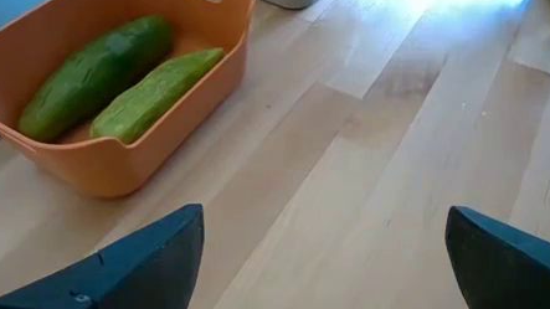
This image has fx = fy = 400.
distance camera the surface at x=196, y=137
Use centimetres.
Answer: 33.3 cm
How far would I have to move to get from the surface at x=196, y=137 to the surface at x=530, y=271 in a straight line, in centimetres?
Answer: 28.6 cm
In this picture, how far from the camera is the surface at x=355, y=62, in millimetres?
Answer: 385 mm
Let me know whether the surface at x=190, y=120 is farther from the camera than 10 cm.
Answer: Yes
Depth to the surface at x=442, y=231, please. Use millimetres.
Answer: 271 mm
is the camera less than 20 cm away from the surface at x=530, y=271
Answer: Yes
